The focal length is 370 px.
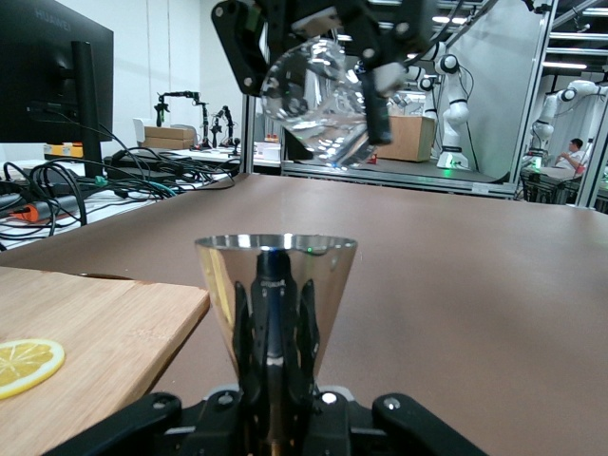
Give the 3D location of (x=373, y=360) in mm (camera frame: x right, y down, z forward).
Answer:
(54, 105, 299)

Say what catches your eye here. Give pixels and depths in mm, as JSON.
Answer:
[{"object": "jigger", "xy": [275, 294], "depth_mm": 94}]

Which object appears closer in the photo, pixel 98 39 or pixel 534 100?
pixel 98 39

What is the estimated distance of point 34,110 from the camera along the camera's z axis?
0.798m

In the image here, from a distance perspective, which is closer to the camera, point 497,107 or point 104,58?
point 104,58

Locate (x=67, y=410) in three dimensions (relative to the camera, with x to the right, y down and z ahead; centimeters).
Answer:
(-13.2, 9.9, 20.1)

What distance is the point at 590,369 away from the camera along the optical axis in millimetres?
310

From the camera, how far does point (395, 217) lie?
2.774 feet

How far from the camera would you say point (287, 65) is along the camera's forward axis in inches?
10.40

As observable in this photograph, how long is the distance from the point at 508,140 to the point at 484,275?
1749 millimetres

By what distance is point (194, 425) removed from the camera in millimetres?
105

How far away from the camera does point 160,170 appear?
1080mm

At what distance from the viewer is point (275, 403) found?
3.89 inches

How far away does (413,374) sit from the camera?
0.934ft

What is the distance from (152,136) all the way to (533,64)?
2199 mm

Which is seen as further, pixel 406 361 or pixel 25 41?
pixel 25 41

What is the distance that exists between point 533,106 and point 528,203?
2.707ft

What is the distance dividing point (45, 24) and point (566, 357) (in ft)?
3.576
